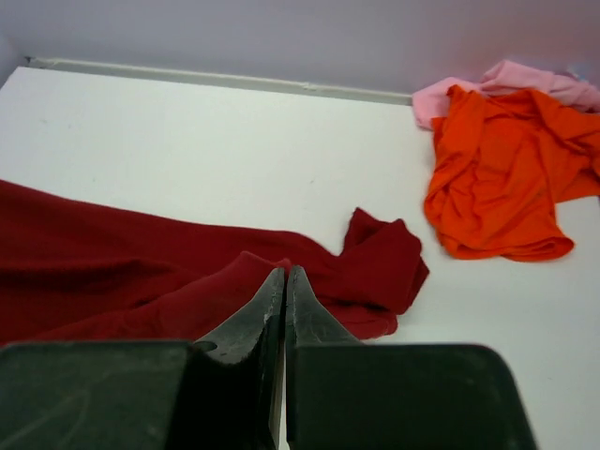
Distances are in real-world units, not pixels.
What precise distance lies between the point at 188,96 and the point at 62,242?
35.0 cm

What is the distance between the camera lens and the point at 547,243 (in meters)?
0.52

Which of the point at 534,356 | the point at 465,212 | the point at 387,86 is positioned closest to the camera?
the point at 534,356

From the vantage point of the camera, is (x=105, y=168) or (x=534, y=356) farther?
(x=105, y=168)

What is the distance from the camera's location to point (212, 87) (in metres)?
0.71

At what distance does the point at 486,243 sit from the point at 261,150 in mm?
382

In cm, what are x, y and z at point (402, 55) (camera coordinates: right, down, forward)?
(17.2, -29.3, 62.7)

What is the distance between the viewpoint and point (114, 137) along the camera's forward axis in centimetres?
65.8

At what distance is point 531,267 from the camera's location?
1.719 ft

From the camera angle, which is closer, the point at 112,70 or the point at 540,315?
the point at 540,315

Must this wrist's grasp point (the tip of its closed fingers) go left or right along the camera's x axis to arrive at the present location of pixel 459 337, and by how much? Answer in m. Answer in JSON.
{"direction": "right", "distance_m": 0.212}

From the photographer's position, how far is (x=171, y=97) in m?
0.70

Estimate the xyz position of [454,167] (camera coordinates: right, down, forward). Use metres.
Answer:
(0.231, -0.092, 0.560)

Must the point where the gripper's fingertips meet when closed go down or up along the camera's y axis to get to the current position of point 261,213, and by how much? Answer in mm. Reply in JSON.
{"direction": "up", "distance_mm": 42}

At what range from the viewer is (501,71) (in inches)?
23.64

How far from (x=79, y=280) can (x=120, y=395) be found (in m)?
0.54

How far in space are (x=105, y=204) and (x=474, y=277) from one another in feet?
1.88

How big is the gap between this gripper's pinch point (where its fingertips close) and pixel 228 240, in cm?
39.7

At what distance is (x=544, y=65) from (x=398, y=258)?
1.356ft

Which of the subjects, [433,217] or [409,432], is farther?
[433,217]

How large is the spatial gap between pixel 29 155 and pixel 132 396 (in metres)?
0.78

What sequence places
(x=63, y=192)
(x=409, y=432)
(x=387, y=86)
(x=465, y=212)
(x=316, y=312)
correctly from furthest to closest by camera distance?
(x=387, y=86) → (x=63, y=192) → (x=465, y=212) → (x=316, y=312) → (x=409, y=432)

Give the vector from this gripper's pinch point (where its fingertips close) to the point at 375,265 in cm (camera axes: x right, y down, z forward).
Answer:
(10.4, 3.1, 34.7)

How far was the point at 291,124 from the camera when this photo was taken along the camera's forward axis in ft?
2.17

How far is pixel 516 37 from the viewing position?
0.56 metres

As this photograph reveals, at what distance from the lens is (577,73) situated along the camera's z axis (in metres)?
0.60

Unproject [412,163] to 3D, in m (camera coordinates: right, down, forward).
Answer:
(0.184, -0.107, 0.613)
